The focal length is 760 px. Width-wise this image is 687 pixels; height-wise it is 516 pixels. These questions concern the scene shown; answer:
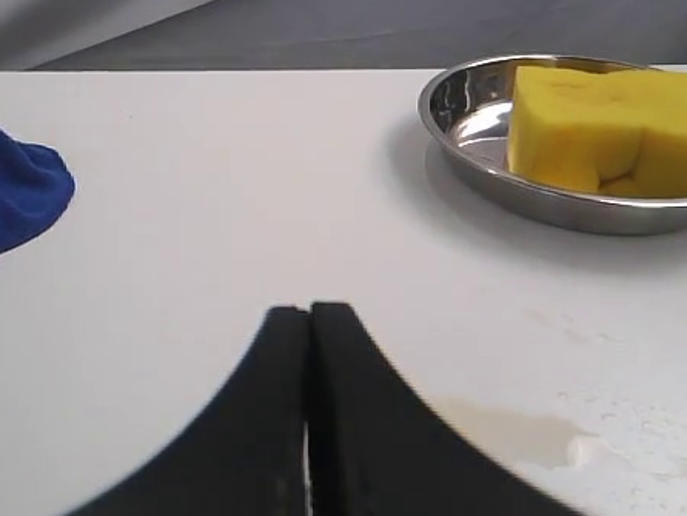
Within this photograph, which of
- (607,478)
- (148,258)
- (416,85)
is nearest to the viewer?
(607,478)

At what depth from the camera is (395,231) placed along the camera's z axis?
1.558ft

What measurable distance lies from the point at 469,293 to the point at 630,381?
92mm

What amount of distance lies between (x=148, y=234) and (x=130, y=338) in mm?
92

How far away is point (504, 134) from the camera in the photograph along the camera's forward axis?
0.586m

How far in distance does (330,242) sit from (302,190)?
0.063 metres

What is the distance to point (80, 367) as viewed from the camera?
1.223ft

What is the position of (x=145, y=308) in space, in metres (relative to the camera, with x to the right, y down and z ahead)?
(-0.107, 0.027, 0.408)

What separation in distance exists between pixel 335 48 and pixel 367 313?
2.593ft

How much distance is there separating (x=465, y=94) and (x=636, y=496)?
0.352 metres

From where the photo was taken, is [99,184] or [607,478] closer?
[607,478]

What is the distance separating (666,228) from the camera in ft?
1.568

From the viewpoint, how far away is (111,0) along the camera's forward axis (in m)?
1.040

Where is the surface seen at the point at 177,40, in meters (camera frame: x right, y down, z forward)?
(-0.245, -0.321, 1.090)

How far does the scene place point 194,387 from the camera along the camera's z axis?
365 mm

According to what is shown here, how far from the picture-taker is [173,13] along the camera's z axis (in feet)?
3.486

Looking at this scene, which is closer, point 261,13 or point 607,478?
point 607,478

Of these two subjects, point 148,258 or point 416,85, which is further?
point 416,85

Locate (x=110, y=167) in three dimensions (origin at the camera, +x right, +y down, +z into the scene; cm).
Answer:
(-16.5, -6.4, 52.7)

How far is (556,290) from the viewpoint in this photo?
0.435 meters

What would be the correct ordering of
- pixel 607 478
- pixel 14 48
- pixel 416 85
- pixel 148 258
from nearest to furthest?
pixel 607 478
pixel 148 258
pixel 416 85
pixel 14 48

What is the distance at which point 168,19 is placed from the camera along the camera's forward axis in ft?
3.509

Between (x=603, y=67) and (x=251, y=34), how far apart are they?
0.623 m
